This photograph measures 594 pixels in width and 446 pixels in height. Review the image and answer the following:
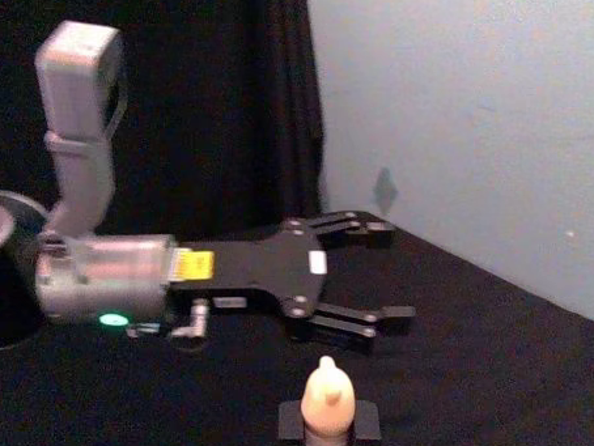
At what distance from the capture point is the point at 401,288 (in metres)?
0.575

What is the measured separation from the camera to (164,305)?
311mm

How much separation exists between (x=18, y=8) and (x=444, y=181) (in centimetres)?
64.8

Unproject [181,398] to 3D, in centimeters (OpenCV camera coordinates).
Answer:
(-9.5, 14.5, 41.7)

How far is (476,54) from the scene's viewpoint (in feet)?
1.808

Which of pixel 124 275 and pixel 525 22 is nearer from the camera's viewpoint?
pixel 124 275

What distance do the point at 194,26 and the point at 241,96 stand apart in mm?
135

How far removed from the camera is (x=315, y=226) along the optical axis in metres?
0.355

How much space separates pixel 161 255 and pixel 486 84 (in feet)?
1.315

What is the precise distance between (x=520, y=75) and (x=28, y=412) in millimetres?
536

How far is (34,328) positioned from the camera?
332 mm

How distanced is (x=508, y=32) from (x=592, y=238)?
0.702ft

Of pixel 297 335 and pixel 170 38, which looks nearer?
pixel 297 335

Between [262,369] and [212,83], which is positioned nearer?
[262,369]

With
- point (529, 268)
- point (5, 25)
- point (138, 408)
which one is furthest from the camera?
point (5, 25)

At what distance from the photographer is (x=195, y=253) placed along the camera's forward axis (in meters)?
0.331

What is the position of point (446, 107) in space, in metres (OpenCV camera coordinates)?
(0.177, -0.135, 0.613)

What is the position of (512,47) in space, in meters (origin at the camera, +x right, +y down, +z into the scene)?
(0.209, -0.170, 0.506)

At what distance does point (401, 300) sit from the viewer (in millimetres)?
548

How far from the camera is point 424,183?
68.5cm

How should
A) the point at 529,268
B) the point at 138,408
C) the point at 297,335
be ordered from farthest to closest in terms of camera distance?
the point at 529,268, the point at 138,408, the point at 297,335

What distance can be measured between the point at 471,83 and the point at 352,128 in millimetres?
291

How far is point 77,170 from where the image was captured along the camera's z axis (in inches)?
10.20
